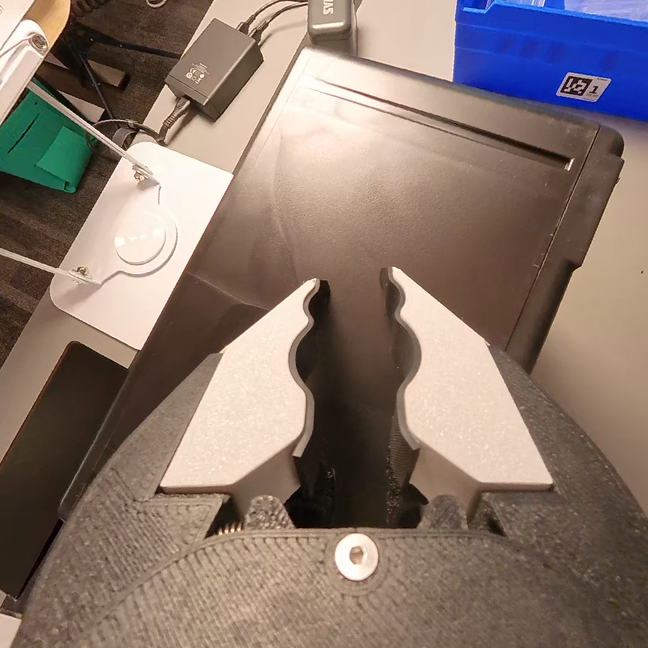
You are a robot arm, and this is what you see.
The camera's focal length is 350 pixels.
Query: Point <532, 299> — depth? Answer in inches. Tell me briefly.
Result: Measured from the camera, point <532, 299> is 5.4 in away.
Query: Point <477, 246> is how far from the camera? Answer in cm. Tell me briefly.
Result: The estimated depth of point <477, 246> from the camera is 14.5 cm.
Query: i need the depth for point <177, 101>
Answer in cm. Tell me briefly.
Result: From where the picture was taken, point <177, 101> is about 45.8 cm away.
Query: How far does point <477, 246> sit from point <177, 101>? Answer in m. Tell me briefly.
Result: Point <177, 101> and point <477, 246> are 0.470 m apart.
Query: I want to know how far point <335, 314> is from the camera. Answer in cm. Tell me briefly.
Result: The camera is separated from point <335, 314> by 15.6 cm.
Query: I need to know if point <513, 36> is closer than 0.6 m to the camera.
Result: Yes.
